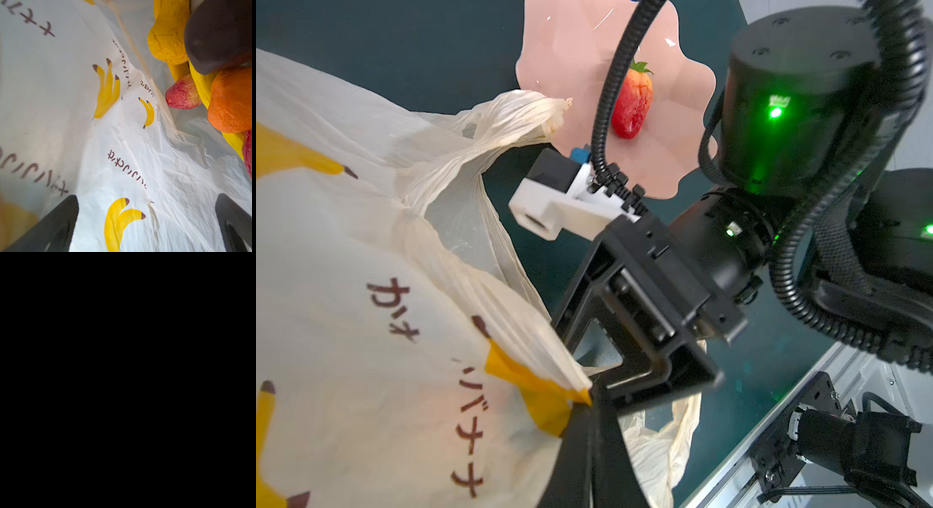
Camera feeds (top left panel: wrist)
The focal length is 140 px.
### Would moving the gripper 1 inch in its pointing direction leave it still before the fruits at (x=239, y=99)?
Yes

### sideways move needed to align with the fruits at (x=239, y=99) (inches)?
3.1 inches right

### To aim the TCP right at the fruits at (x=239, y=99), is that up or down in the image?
Up

